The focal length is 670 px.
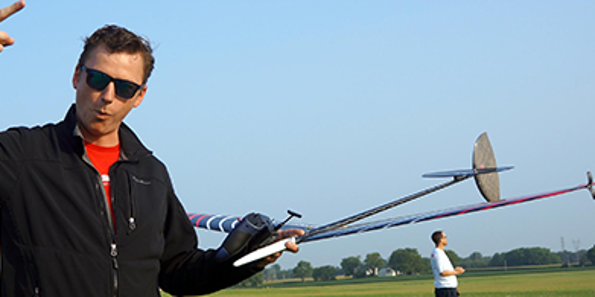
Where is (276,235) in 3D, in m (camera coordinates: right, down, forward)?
(-0.10, 0.40, 3.03)

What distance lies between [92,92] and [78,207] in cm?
51

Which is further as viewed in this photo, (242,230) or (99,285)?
(242,230)

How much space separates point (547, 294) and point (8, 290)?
123ft

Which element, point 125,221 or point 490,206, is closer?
point 125,221

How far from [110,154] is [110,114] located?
0.21 metres

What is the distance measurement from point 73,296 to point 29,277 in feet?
0.59

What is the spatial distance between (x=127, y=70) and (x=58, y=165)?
1.64 feet

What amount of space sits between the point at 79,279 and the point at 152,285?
14.3 inches

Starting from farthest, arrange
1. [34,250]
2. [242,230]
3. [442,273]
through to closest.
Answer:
[442,273]
[242,230]
[34,250]

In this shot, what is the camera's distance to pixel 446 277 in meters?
14.0

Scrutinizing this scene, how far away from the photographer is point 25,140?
270 centimetres

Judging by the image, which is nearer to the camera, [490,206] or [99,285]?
[99,285]

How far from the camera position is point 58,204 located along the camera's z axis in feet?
8.45

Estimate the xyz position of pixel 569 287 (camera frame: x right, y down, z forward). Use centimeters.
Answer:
(1874, 958, 4699)

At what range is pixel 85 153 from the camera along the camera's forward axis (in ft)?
9.08

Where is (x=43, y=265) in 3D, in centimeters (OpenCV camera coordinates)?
(-96, 44, 244)

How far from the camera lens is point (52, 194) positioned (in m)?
2.59

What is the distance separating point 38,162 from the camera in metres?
2.64

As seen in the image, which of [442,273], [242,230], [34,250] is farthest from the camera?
[442,273]

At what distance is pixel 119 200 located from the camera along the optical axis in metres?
2.74

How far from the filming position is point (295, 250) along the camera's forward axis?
9.71 ft

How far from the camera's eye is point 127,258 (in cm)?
264
